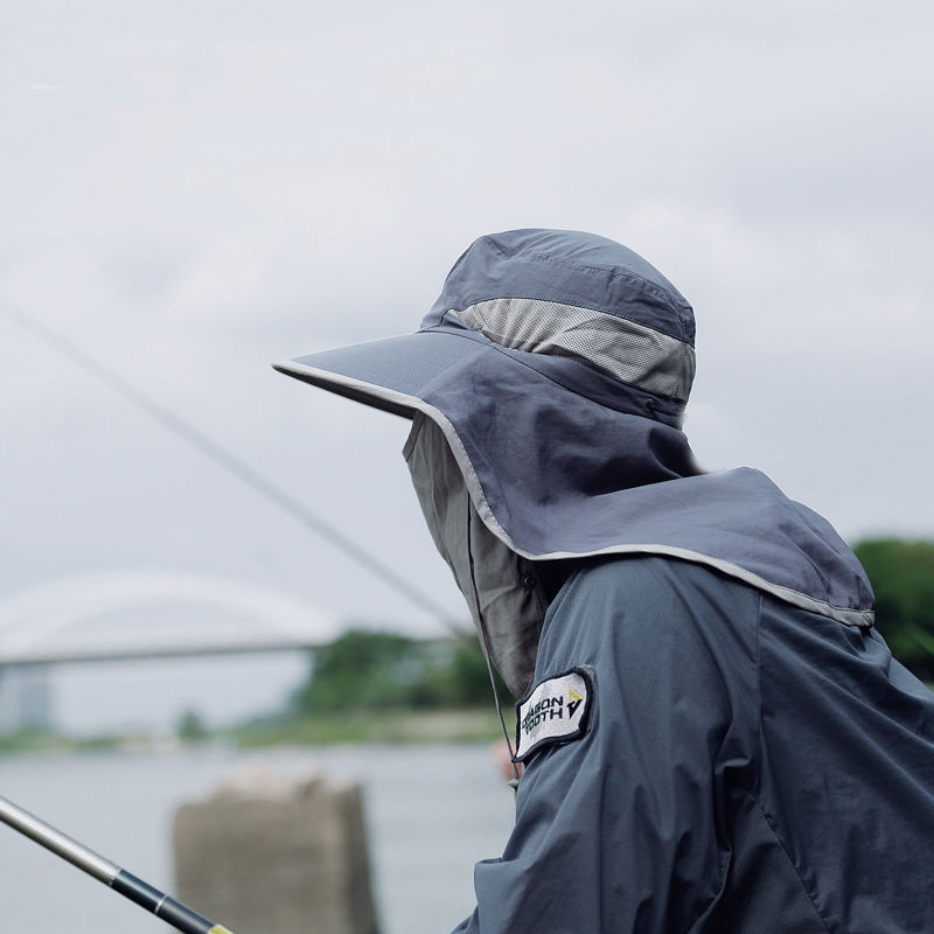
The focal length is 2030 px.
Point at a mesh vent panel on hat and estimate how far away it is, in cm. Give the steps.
Location: (589, 342)
Edges: (453, 312), (694, 370)
Size in pixels = √((694 - 453)² + (370 - 312)²) = 248 px
Real size ≈ 20.1 cm
Depth = focal length × real size / size in pixels = 2030 × 20.1 / 248 = 164.5 cm
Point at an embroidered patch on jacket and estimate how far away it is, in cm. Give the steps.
Location: (553, 712)
Edges: (516, 760), (589, 675)
Size in pixels = √((589 - 516)² + (760 - 675)²) = 112 px
Real size ≈ 8.0 cm
Depth = focal length × real size / size in pixels = 2030 × 8.0 / 112 = 145.0 cm
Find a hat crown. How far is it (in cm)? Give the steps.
Location: (576, 305)
Edges: (454, 265), (692, 344)
Size in pixels = √((692 - 454)² + (344 - 265)²) = 251 px
Real size ≈ 20.6 cm
Depth = focal length × real size / size in pixels = 2030 × 20.6 / 251 = 166.6 cm
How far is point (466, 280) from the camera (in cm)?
172.9
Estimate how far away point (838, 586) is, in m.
1.53
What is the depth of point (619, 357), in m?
1.64
